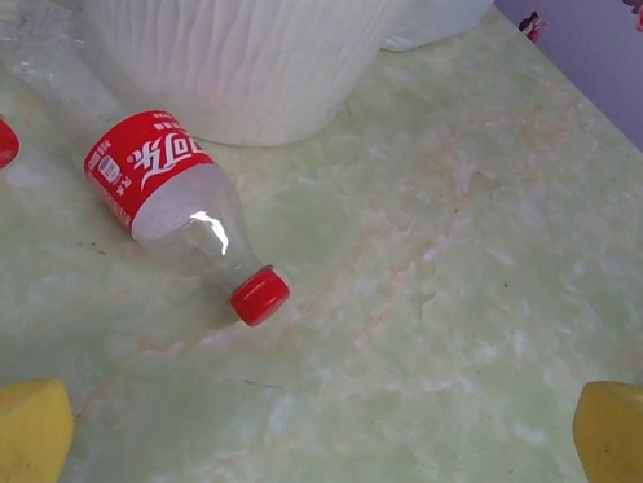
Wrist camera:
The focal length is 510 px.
point (476, 157) camera distance (cm) = 47.5
deeper object, point (277, 466) vs point (65, 51) = point (65, 51)
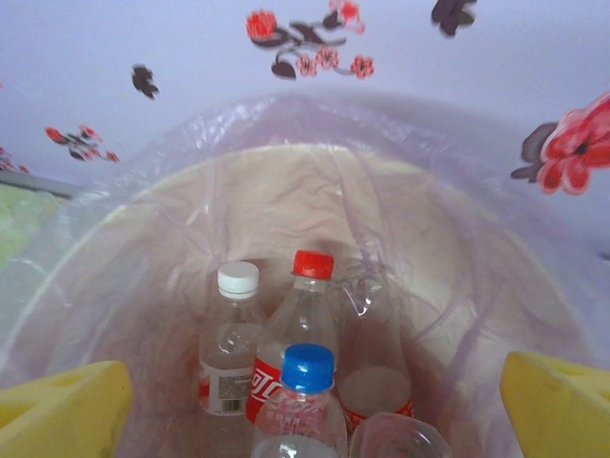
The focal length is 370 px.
point (569, 33) camera distance (cm) = 27.0
deeper object, point (324, 93) vs point (80, 381) = point (324, 93)
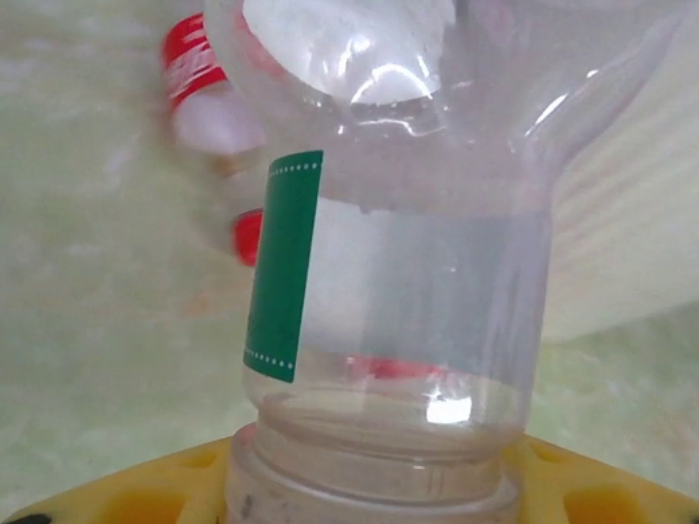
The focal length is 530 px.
point (39, 257) camera distance (cm) = 24.2
deeper object, point (196, 313) vs point (687, 350) = point (687, 350)
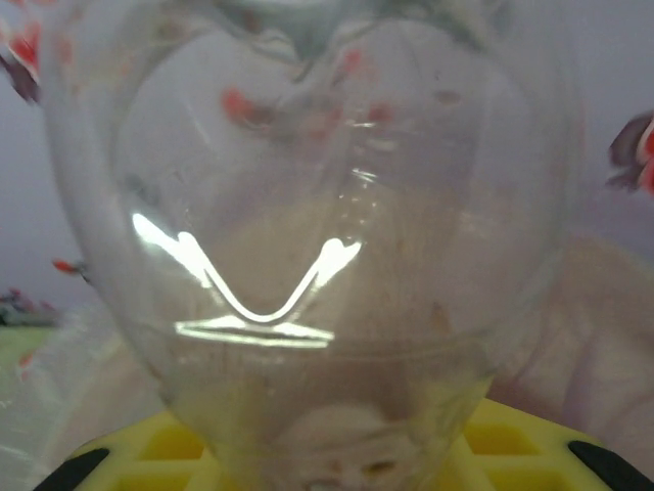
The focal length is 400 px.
point (6, 335) camera distance (cm) = 63.5
deeper object, point (113, 472) vs point (568, 137) = point (568, 137)
